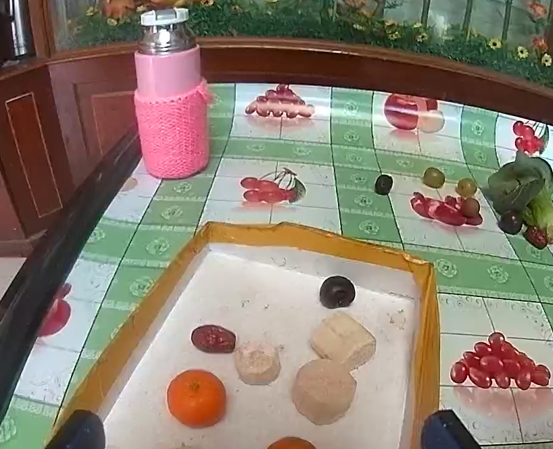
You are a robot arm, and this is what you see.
For the leafy green vegetable at pixel (529,194) versus the red date at pixel (212,339), the deeper object is the leafy green vegetable.
The camera sees the pink knit-covered flask at pixel (172,102) at a depth of 40 cm.
The distance from the camera to pixel (115,104) exceeds that to pixel (267,273) by 92 cm.
Seen from the camera, pixel (278,337) lies at a depth of 29 cm.
Judging by eye, pixel (122,119) is 129 cm from the camera.
